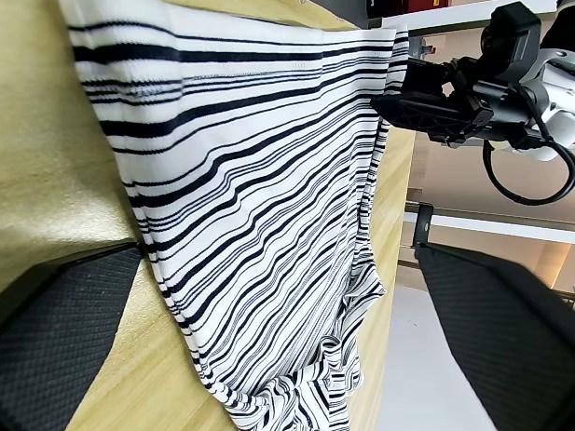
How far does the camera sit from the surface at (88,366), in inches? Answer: 3 inches
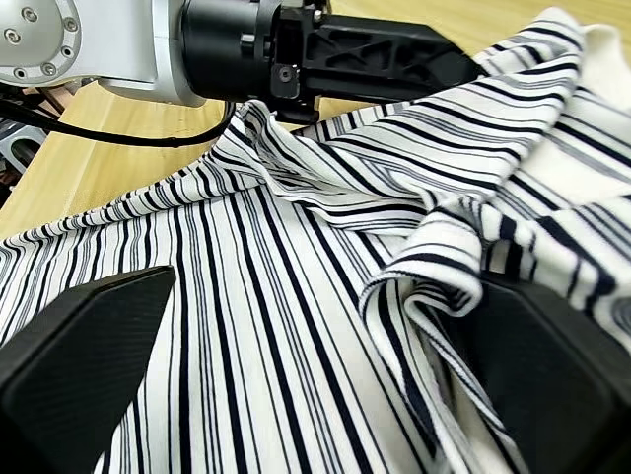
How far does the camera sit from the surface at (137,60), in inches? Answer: 6 inches
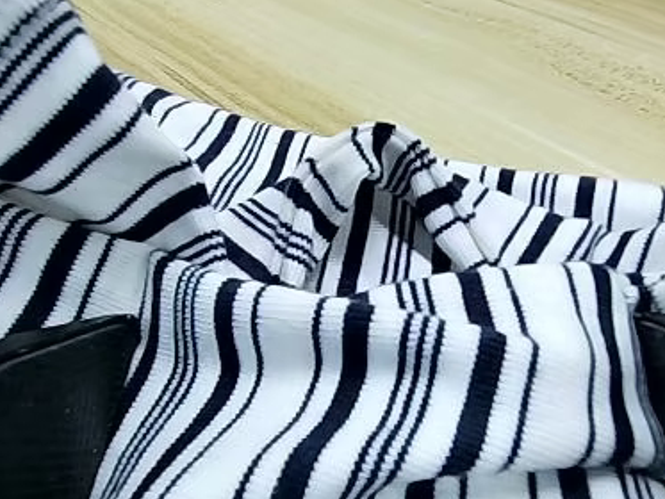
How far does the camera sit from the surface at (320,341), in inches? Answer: 3 inches
